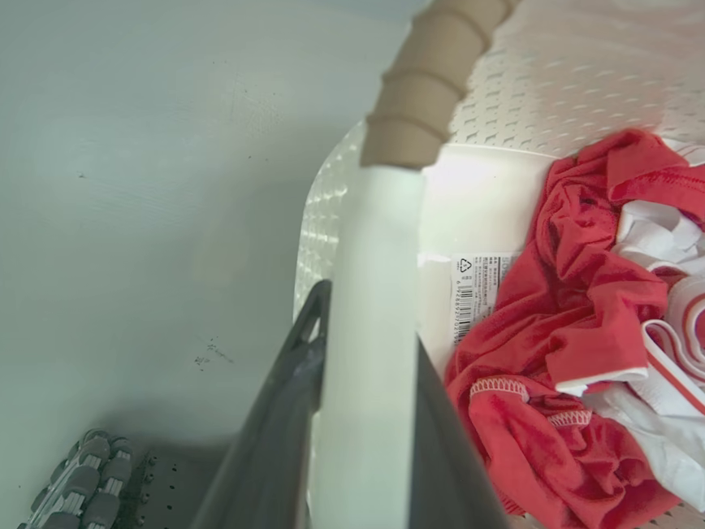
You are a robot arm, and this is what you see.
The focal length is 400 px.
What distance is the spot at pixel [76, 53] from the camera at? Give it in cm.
28.2 cm

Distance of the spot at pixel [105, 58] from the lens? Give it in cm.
29.0 cm

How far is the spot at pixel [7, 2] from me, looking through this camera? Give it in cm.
26.5 cm

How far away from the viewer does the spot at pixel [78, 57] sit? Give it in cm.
28.2 cm

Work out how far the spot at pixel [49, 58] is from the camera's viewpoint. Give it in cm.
27.6 cm

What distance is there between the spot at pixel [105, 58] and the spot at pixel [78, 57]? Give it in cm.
1.7 cm

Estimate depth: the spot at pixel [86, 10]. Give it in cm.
28.1 cm

